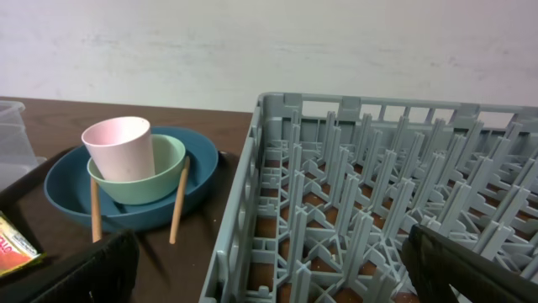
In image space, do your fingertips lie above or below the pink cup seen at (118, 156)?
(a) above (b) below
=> b
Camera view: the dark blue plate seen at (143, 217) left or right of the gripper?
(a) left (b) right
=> a
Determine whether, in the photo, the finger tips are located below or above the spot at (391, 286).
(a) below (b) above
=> b
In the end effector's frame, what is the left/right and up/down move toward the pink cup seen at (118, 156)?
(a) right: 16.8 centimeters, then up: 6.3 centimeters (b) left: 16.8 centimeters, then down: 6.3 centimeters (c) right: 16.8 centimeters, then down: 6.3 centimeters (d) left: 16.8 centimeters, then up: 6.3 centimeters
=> b
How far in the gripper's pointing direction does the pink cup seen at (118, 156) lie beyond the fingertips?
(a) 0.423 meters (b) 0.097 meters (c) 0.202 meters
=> c
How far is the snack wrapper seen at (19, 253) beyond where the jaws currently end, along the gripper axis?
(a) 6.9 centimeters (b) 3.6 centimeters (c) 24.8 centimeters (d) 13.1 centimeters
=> d
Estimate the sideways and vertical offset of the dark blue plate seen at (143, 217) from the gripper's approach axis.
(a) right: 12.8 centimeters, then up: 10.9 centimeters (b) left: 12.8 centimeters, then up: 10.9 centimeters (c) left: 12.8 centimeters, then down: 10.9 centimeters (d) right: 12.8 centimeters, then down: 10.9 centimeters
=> c
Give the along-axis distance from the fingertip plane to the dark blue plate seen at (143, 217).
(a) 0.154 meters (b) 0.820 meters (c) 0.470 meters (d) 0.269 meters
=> a
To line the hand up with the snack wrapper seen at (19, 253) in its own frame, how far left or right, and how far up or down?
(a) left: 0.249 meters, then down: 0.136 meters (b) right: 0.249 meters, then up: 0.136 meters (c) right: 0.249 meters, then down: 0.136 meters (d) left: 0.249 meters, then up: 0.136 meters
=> a
